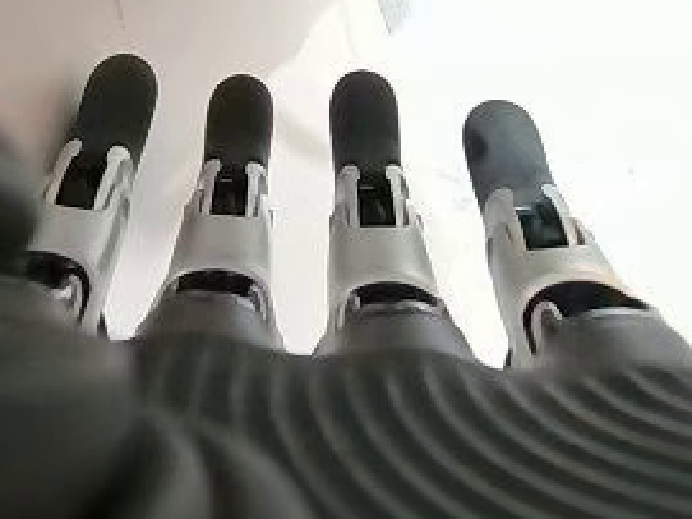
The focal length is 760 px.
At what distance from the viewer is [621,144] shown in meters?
0.567

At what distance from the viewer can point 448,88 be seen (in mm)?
568

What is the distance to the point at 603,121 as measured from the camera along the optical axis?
562 millimetres

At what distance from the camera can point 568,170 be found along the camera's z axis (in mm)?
581

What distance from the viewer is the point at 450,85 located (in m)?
0.567

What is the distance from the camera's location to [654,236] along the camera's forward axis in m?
0.591
